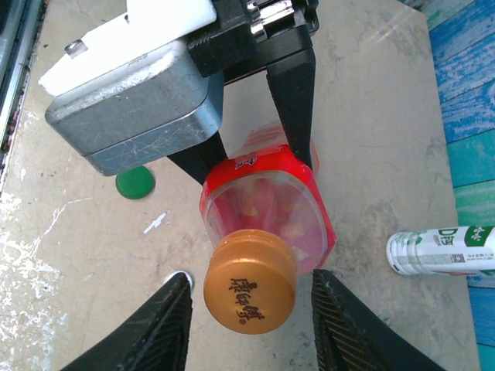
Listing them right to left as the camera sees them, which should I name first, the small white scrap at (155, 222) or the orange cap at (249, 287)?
the orange cap

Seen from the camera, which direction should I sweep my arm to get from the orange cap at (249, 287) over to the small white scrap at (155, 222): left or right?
left

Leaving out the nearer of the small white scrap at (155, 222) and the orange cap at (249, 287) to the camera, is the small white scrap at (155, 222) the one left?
yes

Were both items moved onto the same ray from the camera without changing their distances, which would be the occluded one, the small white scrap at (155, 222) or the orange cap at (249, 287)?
the small white scrap

